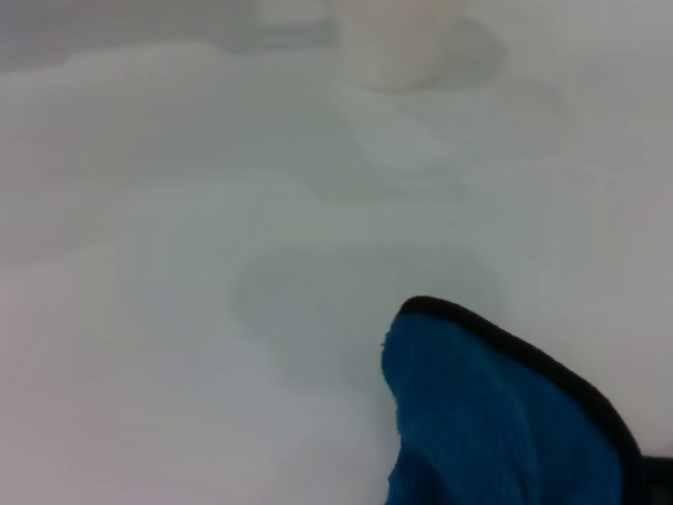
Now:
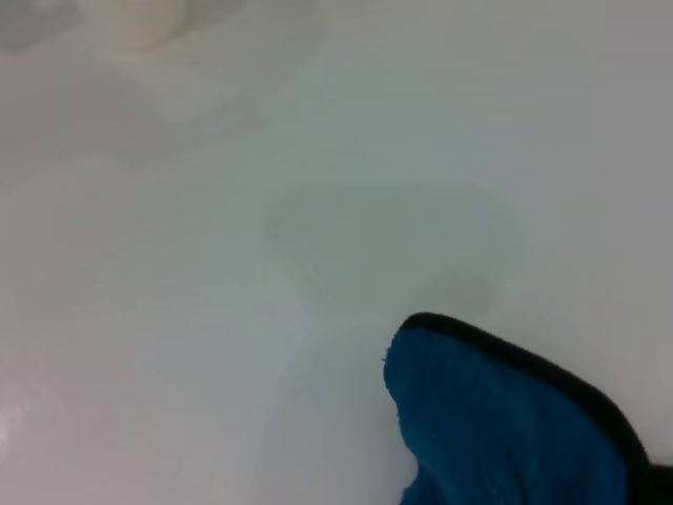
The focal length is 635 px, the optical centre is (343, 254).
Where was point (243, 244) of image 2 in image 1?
[412, 284]
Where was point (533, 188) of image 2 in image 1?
out of view
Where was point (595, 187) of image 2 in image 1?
out of view
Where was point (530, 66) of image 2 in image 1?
out of view
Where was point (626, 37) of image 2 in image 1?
out of view
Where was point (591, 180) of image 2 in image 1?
out of view
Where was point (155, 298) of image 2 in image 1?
[305, 314]
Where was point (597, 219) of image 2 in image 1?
out of view
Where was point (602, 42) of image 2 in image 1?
out of view
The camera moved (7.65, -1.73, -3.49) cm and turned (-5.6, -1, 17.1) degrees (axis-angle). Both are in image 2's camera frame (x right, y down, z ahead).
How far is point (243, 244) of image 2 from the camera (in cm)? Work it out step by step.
Match in image 1: (412, 284)
Lens distortion: small
Corrected for the turn = (412, 284) rotated by (5.6, 1, -17.1) degrees = (420, 199)
Shift in x = 420 - 243 = 177 px
Pixels from centre = 420 - 343 = 77 px
Depth = (focal length * move right - pixels from centre * move ahead) / shift = (635 * 7.65 - 77 * (-3.49)) / 177 = (4857.75 - (-268.73)) / 177 = 5126.48 / 177 = 29.0 cm
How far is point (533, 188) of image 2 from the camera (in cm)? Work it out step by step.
Match in image 1: out of view, so can't triangulate
Estimated depth ≈ 28.8 cm
